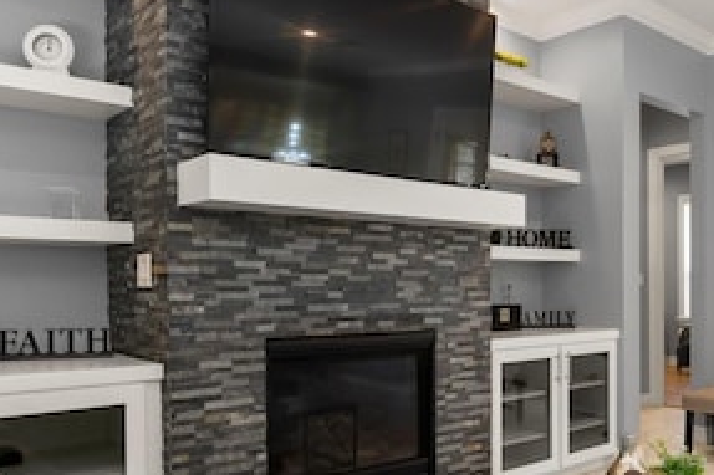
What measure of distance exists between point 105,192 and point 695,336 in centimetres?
416

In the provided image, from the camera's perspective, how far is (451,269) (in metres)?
3.49

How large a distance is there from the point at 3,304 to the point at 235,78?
1.36 meters

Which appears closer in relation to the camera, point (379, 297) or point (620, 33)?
point (379, 297)

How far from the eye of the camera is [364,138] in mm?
3032

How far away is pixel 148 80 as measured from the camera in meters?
2.91

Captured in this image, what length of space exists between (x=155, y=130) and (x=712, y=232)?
399 centimetres

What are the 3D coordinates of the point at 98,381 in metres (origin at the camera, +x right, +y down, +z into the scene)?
(-0.91, 0.53, 2.57)

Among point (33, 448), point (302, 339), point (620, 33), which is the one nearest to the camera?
point (33, 448)

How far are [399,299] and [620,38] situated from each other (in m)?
2.46

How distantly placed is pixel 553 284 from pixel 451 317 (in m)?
1.61

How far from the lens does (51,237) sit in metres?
2.83

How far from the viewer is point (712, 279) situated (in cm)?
491

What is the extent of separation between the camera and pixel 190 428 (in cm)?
266

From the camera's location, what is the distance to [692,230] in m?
5.10

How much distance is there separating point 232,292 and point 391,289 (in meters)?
0.78

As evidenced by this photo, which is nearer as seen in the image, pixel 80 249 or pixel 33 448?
pixel 33 448

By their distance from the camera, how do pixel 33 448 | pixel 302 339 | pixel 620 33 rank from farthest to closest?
pixel 620 33 > pixel 302 339 > pixel 33 448

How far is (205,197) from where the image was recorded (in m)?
2.58

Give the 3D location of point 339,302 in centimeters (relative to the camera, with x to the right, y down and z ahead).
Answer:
(-6, 29, 308)

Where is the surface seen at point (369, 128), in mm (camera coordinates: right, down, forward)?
(67, -452, 3054)

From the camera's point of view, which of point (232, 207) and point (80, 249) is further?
point (80, 249)

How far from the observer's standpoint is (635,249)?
4523mm
